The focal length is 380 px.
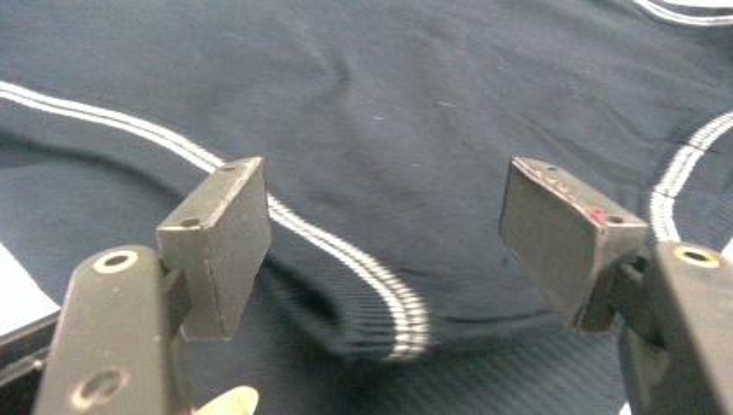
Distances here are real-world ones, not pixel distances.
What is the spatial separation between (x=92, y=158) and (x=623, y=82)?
292mm

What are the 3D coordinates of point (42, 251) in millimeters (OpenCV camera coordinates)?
(-111, 15, 127)

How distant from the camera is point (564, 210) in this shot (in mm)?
84

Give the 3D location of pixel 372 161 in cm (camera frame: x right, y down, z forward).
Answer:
(0.3, -2.1, 17.0)

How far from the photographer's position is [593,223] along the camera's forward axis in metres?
0.075

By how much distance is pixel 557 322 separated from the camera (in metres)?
0.137

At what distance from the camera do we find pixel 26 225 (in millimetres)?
132

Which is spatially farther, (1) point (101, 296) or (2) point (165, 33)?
(2) point (165, 33)

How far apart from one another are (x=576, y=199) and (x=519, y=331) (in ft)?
0.221

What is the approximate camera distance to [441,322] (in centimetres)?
13.0

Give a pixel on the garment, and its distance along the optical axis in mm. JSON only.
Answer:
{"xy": [398, 303], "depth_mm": 132}

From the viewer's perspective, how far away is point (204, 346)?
0.385ft

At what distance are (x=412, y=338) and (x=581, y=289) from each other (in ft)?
0.195

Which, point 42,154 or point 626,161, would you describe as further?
point 626,161

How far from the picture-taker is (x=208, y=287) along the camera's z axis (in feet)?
0.252

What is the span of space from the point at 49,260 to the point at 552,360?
17.5 centimetres

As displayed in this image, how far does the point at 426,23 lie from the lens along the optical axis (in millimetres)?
248

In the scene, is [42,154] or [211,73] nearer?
[42,154]
